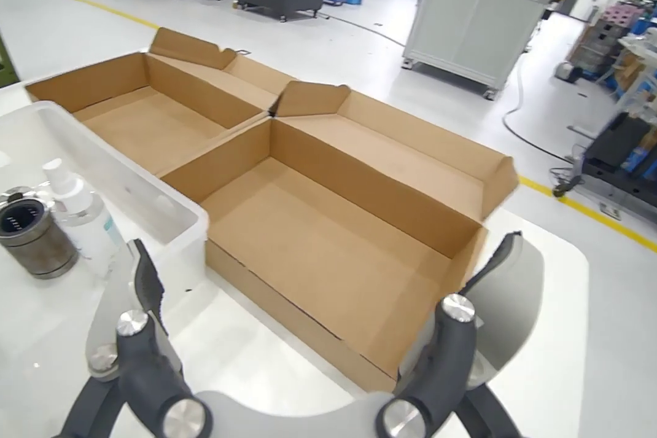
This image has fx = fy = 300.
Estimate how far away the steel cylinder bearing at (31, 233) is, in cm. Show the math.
Physical size: about 8.4 cm
Edges: (4, 206), (67, 270)
Size in pixels = sqrt((67 - 4)^2 + (270 - 206)^2) = 90 px
Distance from the camera = focal length * physical size / size in pixels = 300 * 8.4 / 90 = 28.0 cm
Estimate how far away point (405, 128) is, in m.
0.55
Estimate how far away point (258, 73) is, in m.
0.69
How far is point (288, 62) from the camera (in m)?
2.34
